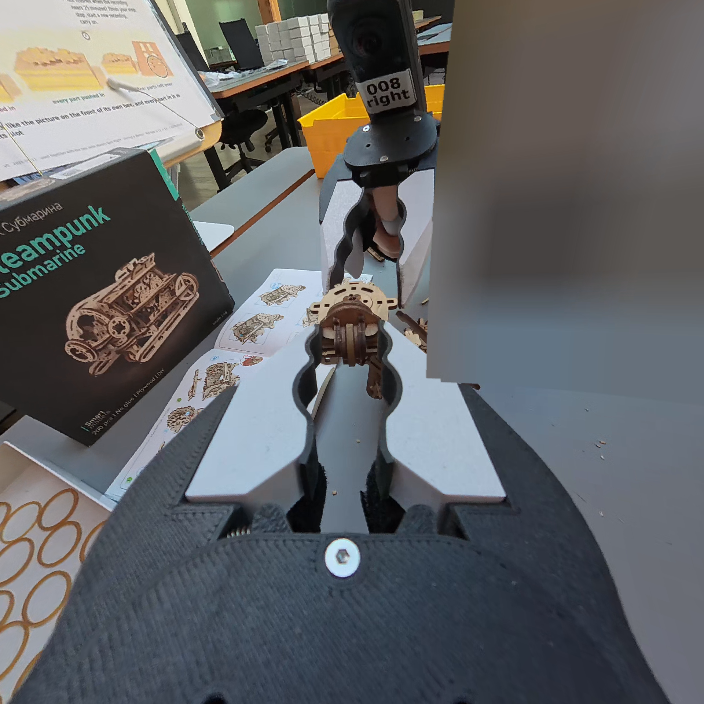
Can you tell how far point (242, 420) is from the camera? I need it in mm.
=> Roughly 82 millimetres
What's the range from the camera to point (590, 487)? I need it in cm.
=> Roughly 19.3 centimetres
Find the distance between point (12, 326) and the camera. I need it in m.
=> Roughly 0.193 metres
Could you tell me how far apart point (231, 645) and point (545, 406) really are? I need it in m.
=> Roughly 0.255 metres
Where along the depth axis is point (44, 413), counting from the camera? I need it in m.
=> Roughly 0.222 metres
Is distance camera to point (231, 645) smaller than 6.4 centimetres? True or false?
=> True
